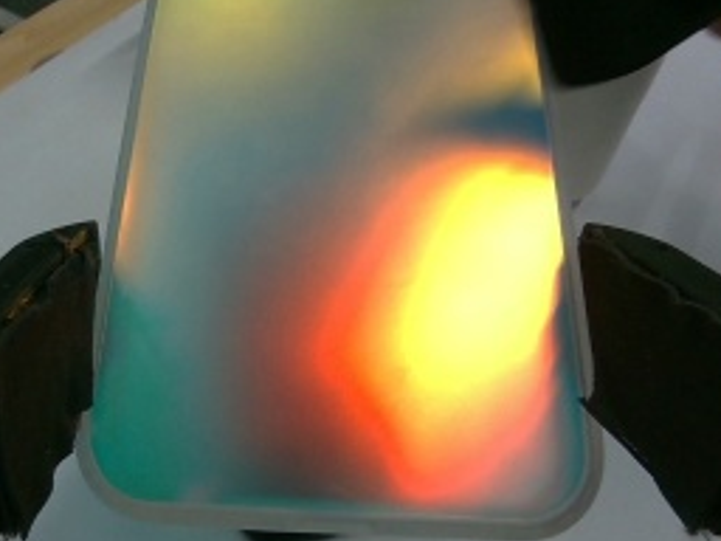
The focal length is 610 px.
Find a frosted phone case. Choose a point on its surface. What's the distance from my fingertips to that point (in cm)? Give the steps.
Where the fingertips would meet: pixel (331, 281), depth ≈ 11.4 cm
Frosted phone case: pixel (339, 333), depth ≈ 8.6 cm
Ahead = object depth - fingertip depth = 8.6 - 11.4 = -2.8 cm
Right of the fingertips ≈ -0.1 cm
Down from the fingertips ≈ 0.6 cm
Total distance = √(ahead² + right² + down²) = √((-2.8)² + (-0.1)² + 0.6²) = 2.9 cm
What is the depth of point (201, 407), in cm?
8.2
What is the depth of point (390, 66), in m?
0.099
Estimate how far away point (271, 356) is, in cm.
8.4
